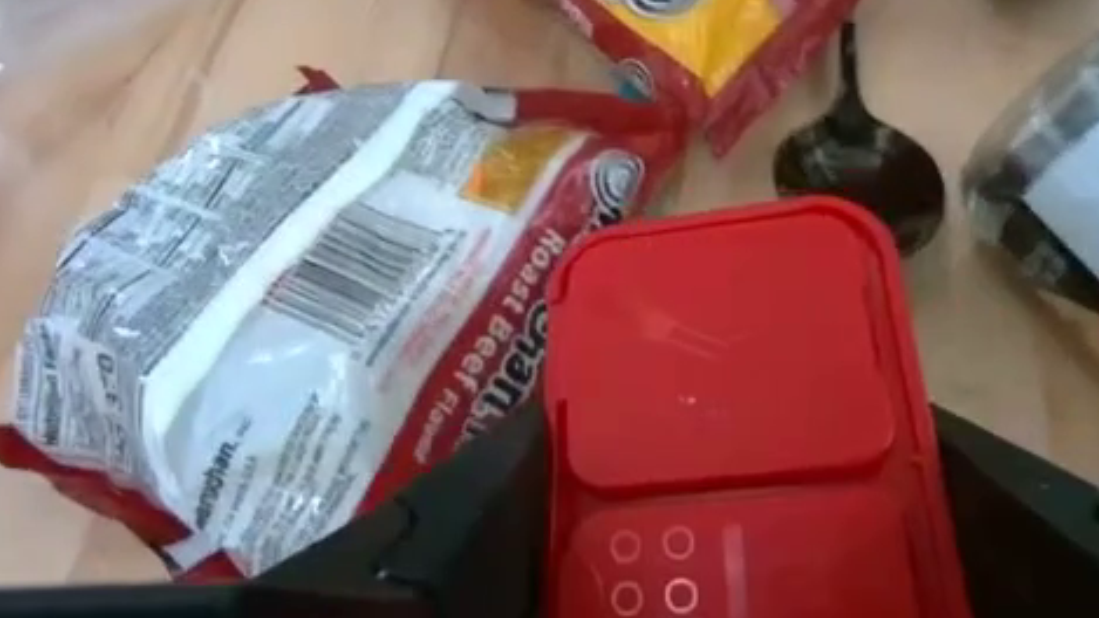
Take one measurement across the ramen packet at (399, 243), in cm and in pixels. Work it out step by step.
True span: about 14.4 cm
Endpoints: (57, 488), (606, 96)
Span in pixels = sqrt((606 - 57)^2 + (488 - 96)^2) = 675 px
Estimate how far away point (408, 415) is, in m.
0.142
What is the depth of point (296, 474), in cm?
13.6
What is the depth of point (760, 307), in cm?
9.3
